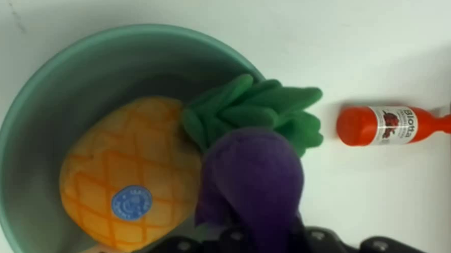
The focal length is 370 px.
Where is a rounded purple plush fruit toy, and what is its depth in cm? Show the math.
Position in the image: (257, 177)
Edge pixels: (198, 198), (298, 212)
Size in pixels = sqrt((298 - 198)^2 + (212 - 198)^2) = 101 px
Real size: about 4.2 cm
Distance from the camera = focal length * real size / size in pixels = 370 * 4.2 / 101 = 15.4 cm
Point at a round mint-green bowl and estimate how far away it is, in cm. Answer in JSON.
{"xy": [34, 142], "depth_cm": 20.4}
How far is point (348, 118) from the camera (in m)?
0.311
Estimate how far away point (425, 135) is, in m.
0.321
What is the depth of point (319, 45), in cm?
30.0
